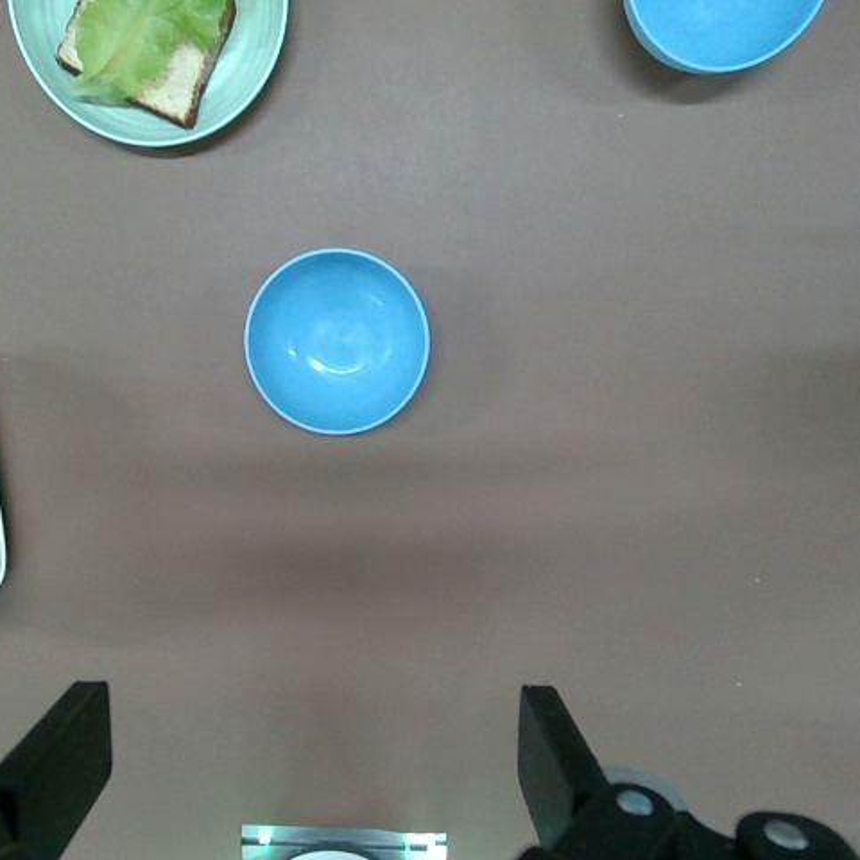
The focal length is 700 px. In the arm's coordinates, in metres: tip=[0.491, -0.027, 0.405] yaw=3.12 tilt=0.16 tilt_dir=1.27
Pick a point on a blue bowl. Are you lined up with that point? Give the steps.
Blue bowl: at (339, 323)
Going straight down, the gripper lands at: (370, 400)
Gap right in the image ≈ -0.024 m
Gap up in the image ≈ 0.057 m
Image right, in the arm's axes = (cos(yaw), sin(yaw)) = (cos(3.12), sin(3.12)) = (-1.000, 0.022)
Image up, in the arm's axes = (-sin(yaw), cos(yaw)) = (-0.022, -1.000)
Move = gap right × image right + gap up × image up = -0.024 × (-1.000, 0.022) + 0.057 × (-0.022, -1.000) = (0.023, -0.058) m
Goal = tip + move = (0.491, -0.027) + (0.023, -0.058) = (0.514, -0.085) m
Distance to move = √(0.023² + (-0.058)²) = 0.062 m
Lined up (within 0.02 m)? 0.062 ≥ 0.02, so no
